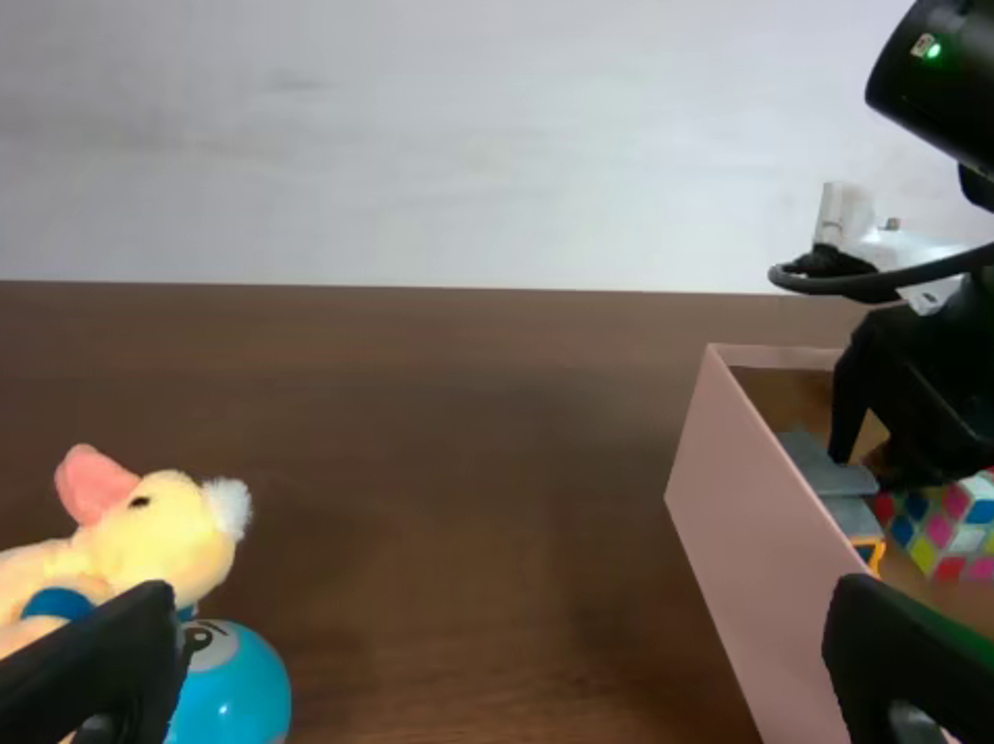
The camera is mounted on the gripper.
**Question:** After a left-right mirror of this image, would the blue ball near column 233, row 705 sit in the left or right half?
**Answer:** right

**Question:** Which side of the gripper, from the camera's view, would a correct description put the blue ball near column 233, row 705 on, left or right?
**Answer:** left

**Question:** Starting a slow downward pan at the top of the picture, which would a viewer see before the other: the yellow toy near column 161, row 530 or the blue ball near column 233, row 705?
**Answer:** the yellow toy

